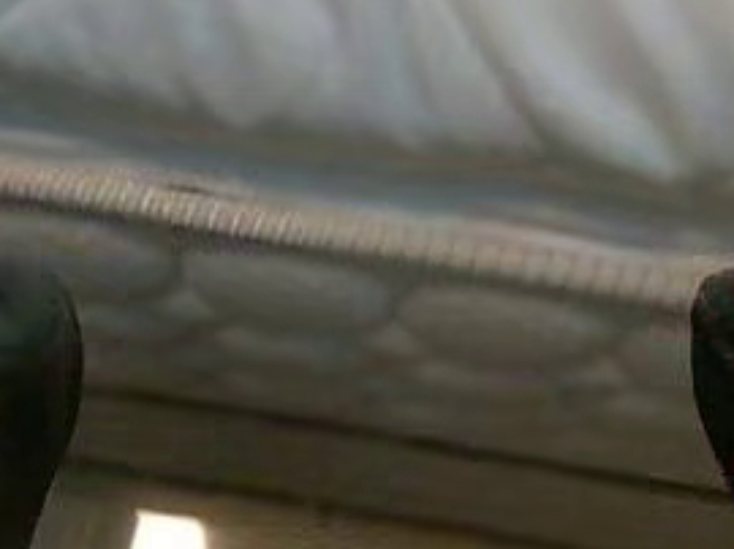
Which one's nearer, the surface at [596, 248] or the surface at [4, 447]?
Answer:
surface at [4, 447]
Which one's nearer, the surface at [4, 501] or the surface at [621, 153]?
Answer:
surface at [4, 501]
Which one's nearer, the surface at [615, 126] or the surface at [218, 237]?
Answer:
surface at [615, 126]
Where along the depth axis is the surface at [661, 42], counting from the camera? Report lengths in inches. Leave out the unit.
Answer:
10.2
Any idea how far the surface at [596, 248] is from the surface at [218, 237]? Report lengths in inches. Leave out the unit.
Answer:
4.3
